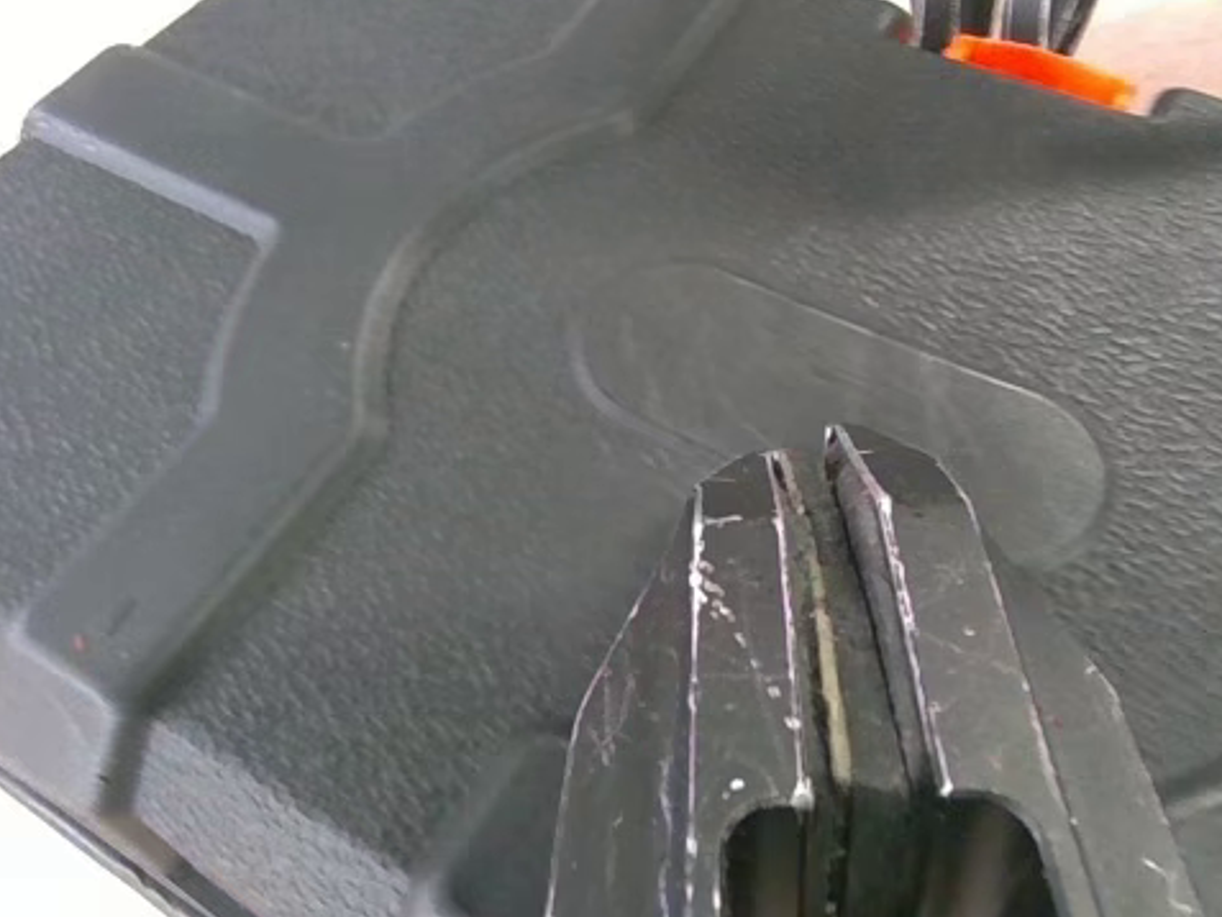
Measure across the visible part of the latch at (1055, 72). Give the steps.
True size ≈ 2.8 cm
Edge pixels: (953, 40), (1137, 98)
Apparent size = √((1137 - 953)² + (98 - 40)²) = 193 px
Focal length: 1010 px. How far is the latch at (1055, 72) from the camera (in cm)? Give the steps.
Distance from the camera = focal length × true size / apparent size = 1010 × 2.8 / 193 = 14.7 cm
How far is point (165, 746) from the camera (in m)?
0.104
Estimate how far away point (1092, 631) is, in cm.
11.8
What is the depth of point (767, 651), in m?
0.065
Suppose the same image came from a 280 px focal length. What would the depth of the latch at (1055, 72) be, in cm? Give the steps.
Distance from the camera = focal length × true size / apparent size = 280 × 2.8 / 193 = 4.1 cm
